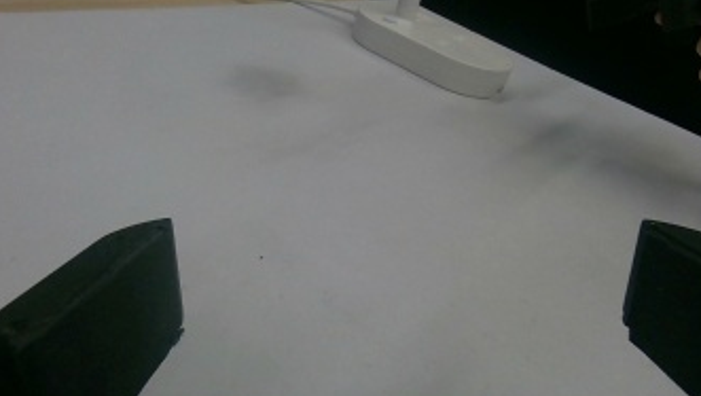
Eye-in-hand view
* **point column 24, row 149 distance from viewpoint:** 235mm
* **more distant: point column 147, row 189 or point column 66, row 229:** point column 147, row 189
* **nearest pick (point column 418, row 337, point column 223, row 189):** point column 418, row 337
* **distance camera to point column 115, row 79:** 309mm
